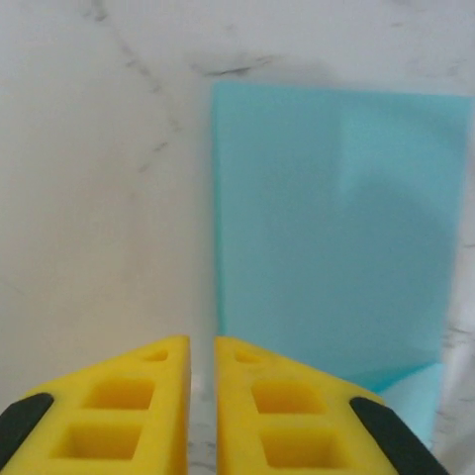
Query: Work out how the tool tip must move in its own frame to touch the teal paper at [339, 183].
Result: 4.3cm to the right, then 2.7cm up, then 4.7cm forward
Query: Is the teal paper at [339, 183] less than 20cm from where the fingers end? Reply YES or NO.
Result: YES
